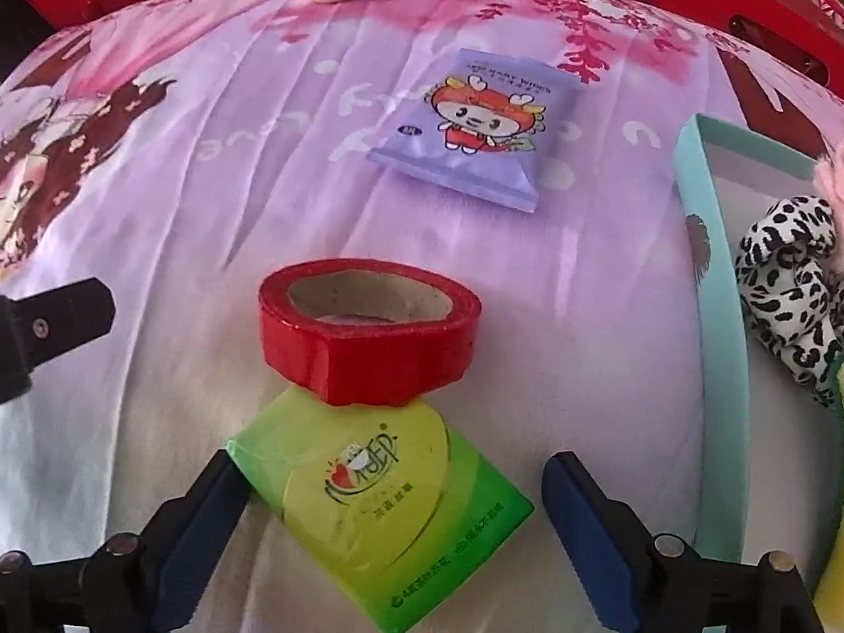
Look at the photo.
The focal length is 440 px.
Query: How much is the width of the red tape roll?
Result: 5.3 centimetres
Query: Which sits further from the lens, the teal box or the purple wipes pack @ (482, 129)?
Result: The purple wipes pack
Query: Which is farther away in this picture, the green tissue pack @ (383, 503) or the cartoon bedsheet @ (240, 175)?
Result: The cartoon bedsheet
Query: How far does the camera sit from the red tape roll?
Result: 9.6 centimetres
